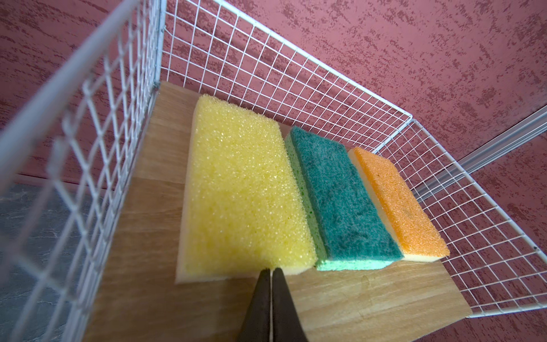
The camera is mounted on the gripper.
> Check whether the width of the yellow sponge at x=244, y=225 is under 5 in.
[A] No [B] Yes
B
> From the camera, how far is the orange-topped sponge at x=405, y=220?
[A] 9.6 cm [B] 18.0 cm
B
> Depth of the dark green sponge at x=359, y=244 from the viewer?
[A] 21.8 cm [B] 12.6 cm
B
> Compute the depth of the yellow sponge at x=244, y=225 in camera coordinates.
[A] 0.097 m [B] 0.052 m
A
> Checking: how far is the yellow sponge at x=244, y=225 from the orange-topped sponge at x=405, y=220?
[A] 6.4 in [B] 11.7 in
A
